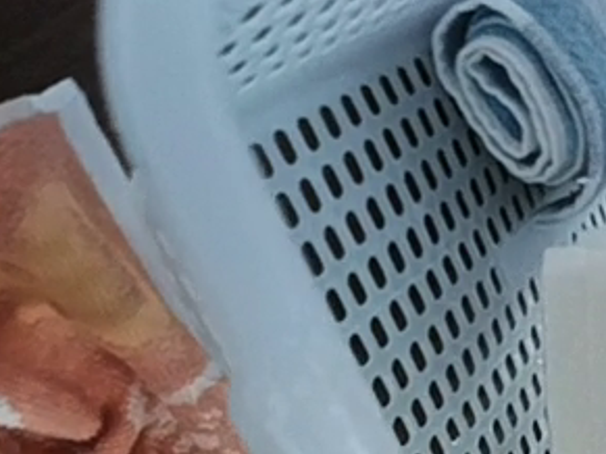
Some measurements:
how far away is the spot at pixel (x=507, y=63) from the camera in this shot
In centimeters, please. Format: JSON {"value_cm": 20.3}
What's the camera's distance to the spot at pixel (x=502, y=313), in centimeters? Format: JSON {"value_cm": 25.3}
Determine whether the spot at pixel (x=269, y=80) is positioned at a distance of less than 37 cm from the camera. Format: JSON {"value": true}
Let me know the depth of the spot at pixel (x=505, y=178). In centimeters, please. Format: JSON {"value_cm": 26.4}
